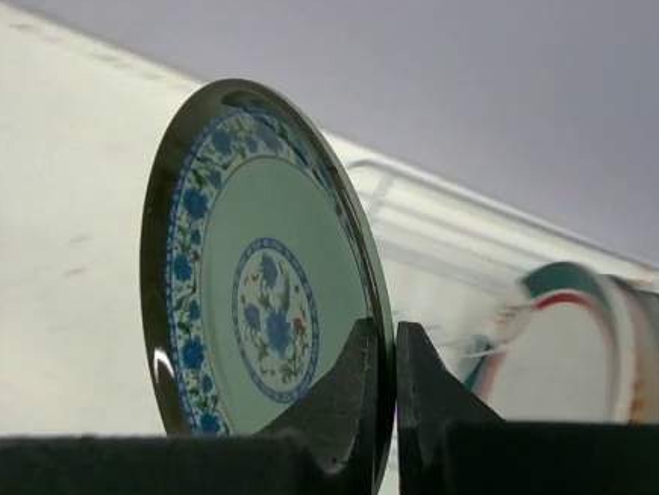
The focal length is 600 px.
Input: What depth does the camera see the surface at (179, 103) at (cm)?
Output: 55.4
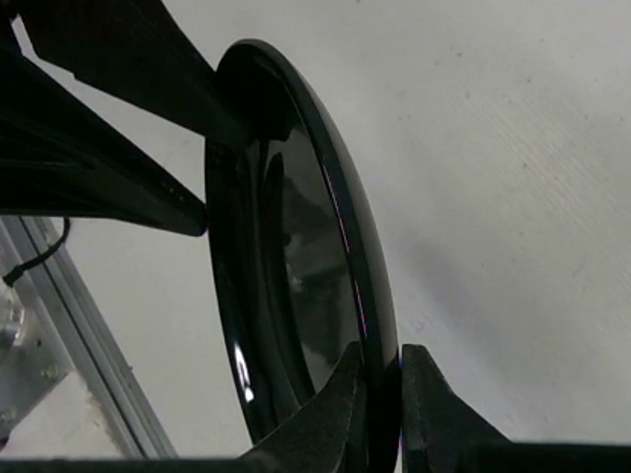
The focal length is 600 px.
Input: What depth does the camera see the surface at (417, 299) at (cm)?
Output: 38.3
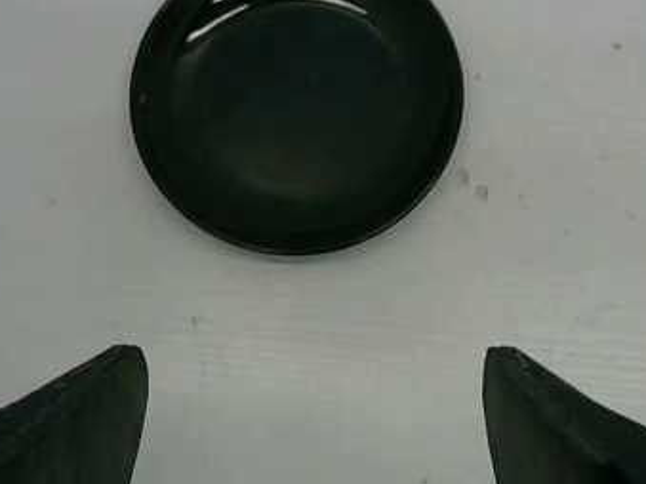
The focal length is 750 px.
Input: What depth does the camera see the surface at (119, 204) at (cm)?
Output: 34.9
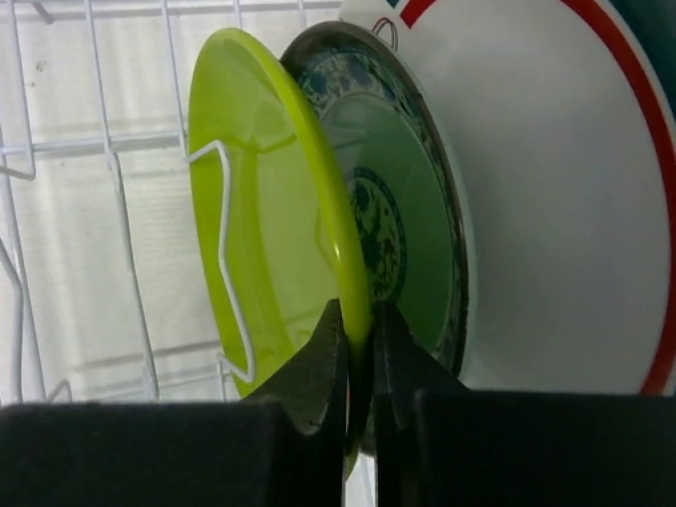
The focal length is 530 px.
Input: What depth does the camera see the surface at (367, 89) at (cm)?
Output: 16.8
